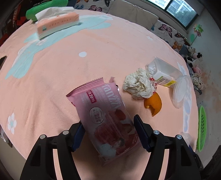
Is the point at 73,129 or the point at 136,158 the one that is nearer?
the point at 73,129

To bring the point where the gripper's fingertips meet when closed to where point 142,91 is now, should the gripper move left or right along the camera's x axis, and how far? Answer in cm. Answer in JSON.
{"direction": "right", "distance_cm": 4.9}

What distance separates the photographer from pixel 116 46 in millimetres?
212

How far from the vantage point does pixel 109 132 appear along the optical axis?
0.096m

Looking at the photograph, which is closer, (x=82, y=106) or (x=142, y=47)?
(x=82, y=106)

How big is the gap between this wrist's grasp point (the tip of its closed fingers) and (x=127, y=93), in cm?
5.7

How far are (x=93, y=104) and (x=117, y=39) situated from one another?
0.231m

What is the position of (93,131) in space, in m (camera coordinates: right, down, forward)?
(-0.020, 0.044, 0.094)

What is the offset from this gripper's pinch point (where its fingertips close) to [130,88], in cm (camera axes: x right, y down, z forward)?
(3.2, -4.4, 0.2)

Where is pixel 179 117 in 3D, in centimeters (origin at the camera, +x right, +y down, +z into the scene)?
(20.0, 6.6, 17.9)

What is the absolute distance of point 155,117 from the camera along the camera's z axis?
15.4 centimetres

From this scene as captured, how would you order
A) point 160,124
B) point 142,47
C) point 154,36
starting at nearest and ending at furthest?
point 160,124 < point 142,47 < point 154,36

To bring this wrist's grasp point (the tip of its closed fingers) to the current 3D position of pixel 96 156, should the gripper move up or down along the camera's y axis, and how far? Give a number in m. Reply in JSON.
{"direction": "down", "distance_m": 0.059}

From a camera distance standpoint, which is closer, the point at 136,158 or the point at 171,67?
the point at 136,158

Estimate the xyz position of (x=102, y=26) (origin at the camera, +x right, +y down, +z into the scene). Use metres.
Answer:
(-0.030, -0.262, 0.252)

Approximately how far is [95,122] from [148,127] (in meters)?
0.061

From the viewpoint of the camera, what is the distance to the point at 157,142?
2.20 inches

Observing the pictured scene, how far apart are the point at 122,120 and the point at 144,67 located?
0.165m

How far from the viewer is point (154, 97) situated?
0.141 m

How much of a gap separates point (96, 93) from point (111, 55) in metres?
0.124

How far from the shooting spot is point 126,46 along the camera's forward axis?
0.739ft

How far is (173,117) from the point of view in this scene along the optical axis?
171mm

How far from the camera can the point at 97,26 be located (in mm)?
245

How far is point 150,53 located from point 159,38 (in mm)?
284

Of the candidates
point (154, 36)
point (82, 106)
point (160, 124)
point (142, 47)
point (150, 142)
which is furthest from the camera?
point (154, 36)

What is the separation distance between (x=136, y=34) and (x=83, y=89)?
13.84 inches

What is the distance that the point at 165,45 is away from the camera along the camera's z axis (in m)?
0.360
